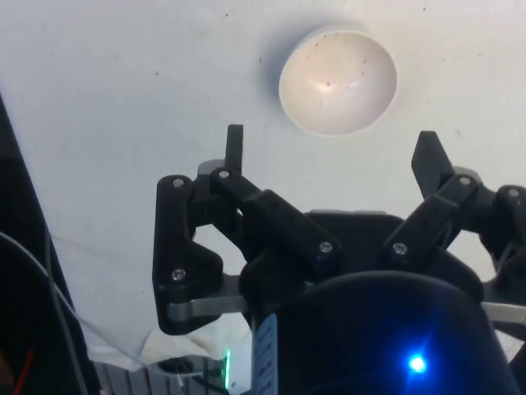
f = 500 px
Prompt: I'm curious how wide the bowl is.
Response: 0.121 metres.

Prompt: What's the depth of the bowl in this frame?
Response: 0.545 metres.

